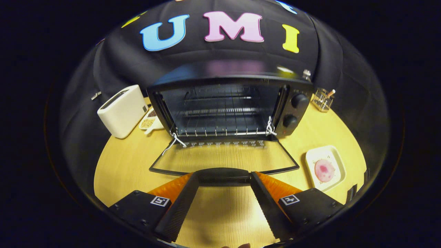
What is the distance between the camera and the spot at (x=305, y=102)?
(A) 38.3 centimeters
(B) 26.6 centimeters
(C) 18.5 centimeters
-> (C) 18.5 centimeters
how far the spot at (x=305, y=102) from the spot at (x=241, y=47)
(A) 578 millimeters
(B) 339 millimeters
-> (A) 578 millimeters
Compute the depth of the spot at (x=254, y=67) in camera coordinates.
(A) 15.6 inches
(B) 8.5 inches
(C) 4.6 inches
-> (B) 8.5 inches
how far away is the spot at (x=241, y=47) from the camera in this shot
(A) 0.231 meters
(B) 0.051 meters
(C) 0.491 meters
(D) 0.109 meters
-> (C) 0.491 meters
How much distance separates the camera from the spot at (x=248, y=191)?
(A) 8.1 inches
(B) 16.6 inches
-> (A) 8.1 inches
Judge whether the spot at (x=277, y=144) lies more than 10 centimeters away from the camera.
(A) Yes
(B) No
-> (A) Yes
